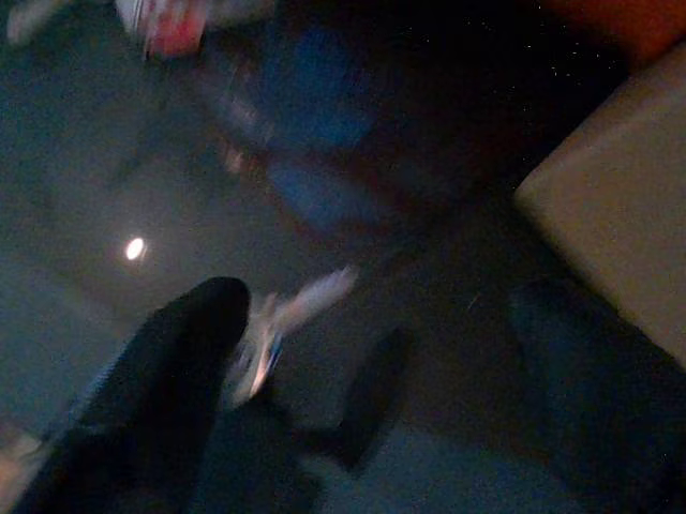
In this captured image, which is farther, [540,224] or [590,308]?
[540,224]

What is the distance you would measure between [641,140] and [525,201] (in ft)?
0.140

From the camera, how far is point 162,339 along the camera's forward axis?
0.070 m

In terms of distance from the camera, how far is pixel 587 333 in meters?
0.079

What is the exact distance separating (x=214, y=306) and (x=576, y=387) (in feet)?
0.223

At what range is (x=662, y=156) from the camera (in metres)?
0.102

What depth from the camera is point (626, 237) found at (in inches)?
4.75

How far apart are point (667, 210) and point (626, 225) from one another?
0.038 ft

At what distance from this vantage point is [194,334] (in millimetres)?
75

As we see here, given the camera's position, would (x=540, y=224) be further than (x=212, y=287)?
Yes

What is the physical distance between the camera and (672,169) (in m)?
0.102

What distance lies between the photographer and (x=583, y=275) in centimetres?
14.1

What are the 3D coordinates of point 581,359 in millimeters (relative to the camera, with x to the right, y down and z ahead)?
(42, 19, 76)

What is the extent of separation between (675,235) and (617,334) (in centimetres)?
5.2

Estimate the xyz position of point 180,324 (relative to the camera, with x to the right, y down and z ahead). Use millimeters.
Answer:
(-28, 13, 73)

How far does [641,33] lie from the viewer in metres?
0.155

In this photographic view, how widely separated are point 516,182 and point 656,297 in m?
0.056

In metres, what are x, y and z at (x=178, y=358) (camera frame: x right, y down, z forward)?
(-0.027, 0.017, 0.069)

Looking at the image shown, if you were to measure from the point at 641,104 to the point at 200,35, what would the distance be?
13.8 cm

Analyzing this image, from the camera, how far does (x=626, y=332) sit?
79mm
